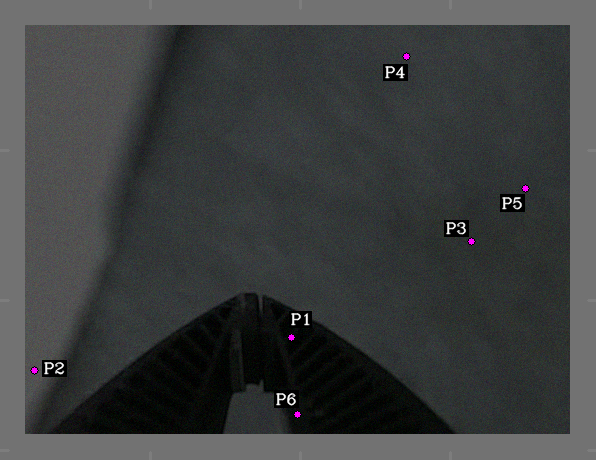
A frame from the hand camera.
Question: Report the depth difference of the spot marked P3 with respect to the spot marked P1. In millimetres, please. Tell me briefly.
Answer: Looks like 96 millimeters.

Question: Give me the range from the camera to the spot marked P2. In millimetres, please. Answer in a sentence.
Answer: That's 191 millimeters.

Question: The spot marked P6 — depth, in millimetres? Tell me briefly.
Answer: 96 millimeters.

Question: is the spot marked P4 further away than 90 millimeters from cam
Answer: yes

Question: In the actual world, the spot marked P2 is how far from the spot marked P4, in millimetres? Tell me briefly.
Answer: Looks like 155 millimeters.

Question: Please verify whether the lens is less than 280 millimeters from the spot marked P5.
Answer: yes

